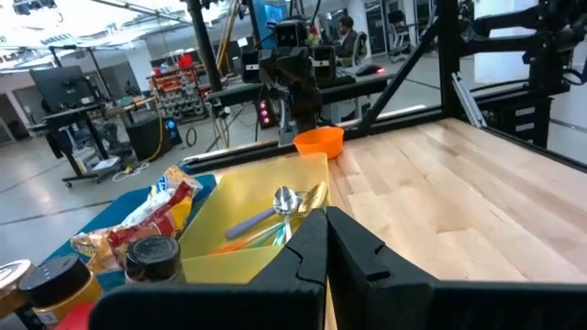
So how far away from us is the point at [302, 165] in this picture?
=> 545 mm.
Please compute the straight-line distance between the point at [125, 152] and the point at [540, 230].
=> 4872 mm.
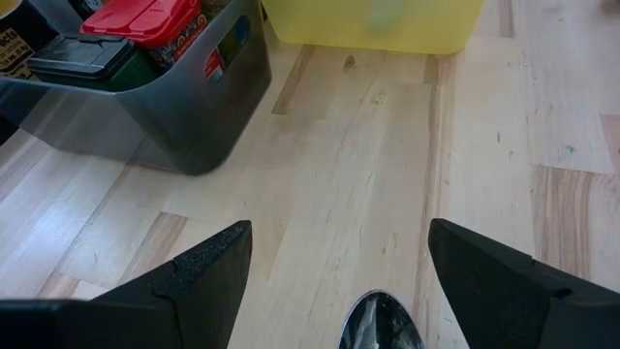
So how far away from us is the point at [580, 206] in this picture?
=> 168 mm.
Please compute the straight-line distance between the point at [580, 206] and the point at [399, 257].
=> 103 mm.
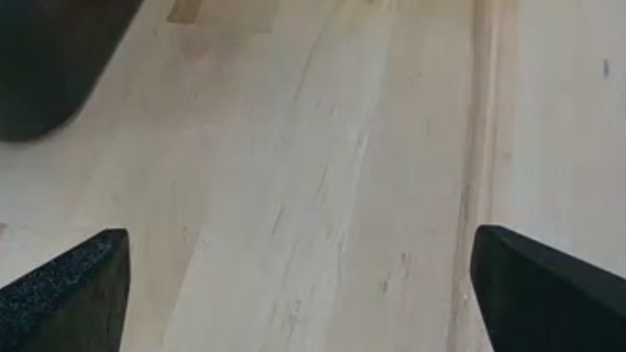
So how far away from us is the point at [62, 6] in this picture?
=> 191 mm.
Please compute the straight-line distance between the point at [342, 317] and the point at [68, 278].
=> 101 mm.
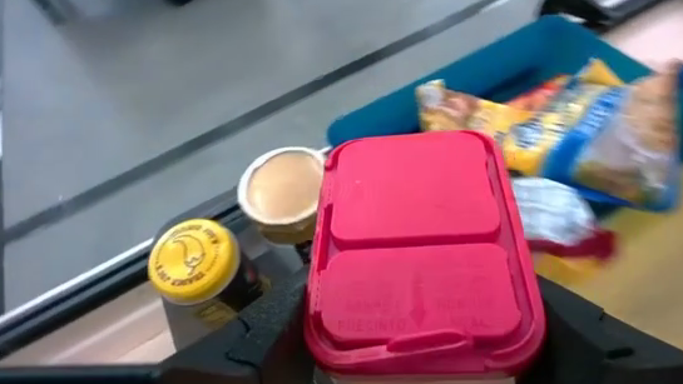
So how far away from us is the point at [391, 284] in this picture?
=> 81 mm.
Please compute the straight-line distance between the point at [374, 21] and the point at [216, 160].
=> 1012 mm.
